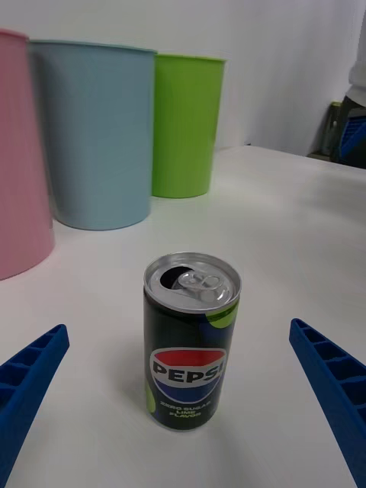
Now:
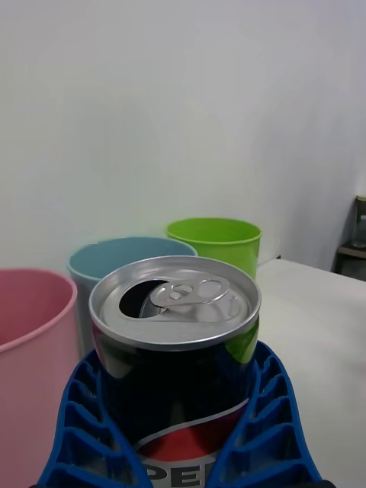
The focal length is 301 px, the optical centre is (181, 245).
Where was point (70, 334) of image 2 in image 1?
[22, 69]
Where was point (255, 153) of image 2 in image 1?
[230, 10]
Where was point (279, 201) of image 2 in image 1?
[252, 80]
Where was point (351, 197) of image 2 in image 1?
[326, 102]
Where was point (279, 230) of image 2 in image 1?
[251, 115]
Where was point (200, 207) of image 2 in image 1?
hidden
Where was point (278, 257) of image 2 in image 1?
[248, 144]
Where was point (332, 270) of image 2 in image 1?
hidden
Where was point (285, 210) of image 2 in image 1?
[258, 92]
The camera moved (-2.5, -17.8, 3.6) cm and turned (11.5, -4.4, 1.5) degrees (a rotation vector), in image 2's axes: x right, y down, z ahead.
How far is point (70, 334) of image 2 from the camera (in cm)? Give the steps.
Same point in image 1: (22, 69)
Lens distortion: small
Without the rotation = (22, 69) rotated by (-11.5, 4.4, -1.5) degrees = (59, 150)
Parallax in y = 150 − 334 = -184 px
Pixels from centre = 150 − 245 = -95 px
Depth = (focal length × move down − pixels from centre × move ahead) ÷ parallax = (301 × (-17.8) − (-95) × 3.6) ÷ (-184) = (-5357.8 − (-342)) ÷ (-184) = -5015.8 ÷ (-184) = 27.3 cm
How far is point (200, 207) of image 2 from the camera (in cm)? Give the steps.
Same point in image 1: hidden, so can't triangulate
Depth by eye ≈ 66.0 cm
